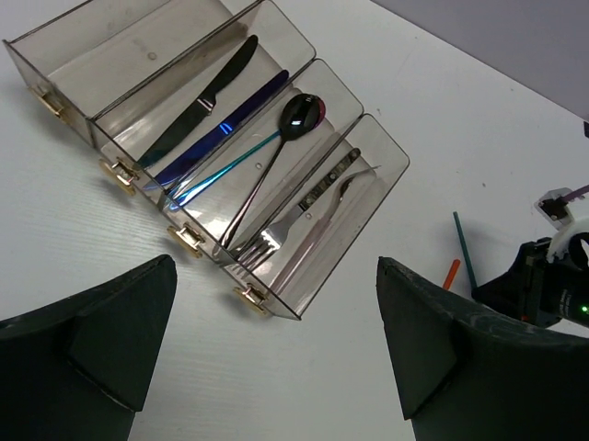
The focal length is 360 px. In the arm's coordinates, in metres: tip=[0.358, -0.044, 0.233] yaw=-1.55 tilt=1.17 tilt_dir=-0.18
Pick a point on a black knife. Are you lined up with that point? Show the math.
Black knife: pixel (203, 106)
Spot straight below the gripper: (183, 290)
Offset right in the image ≈ 0.005 m
Offset up in the image ≈ 0.191 m
Image right, in the arm's axes = (cos(yaw), sin(yaw)) = (cos(-1.55), sin(-1.55)) = (0.021, -1.000)
Image up, in the arm's axes = (-sin(yaw), cos(yaw)) = (1.000, 0.021)
Move = offset right × image right + offset up × image up = 0.005 × (0.021, -1.000) + 0.191 × (1.000, 0.021) = (0.191, -0.001) m
Target = tip + move = (0.358, -0.044) + (0.191, -0.001) = (0.549, -0.045) m
Length of the move = √(0.191² + (-0.001)²) = 0.191 m
Lined up (within 0.02 m)? 0.191 ≥ 0.02, so no
